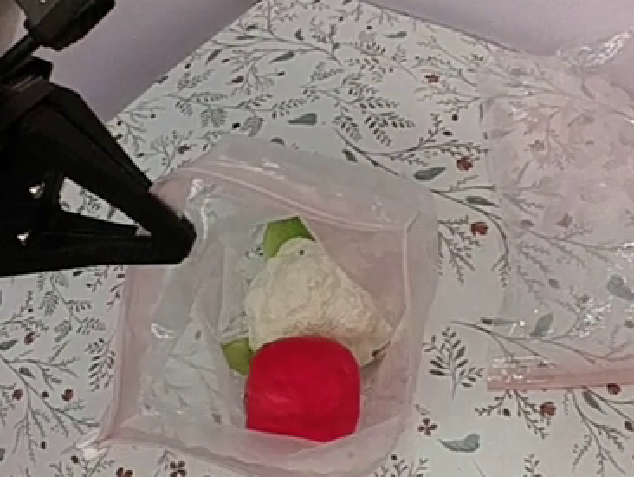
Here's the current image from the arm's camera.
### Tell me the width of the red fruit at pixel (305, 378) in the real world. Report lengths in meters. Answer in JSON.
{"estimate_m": 0.067}

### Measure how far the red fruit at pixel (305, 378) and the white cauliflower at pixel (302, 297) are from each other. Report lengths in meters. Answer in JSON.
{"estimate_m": 0.076}

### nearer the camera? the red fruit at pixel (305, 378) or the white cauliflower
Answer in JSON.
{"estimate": "red fruit"}

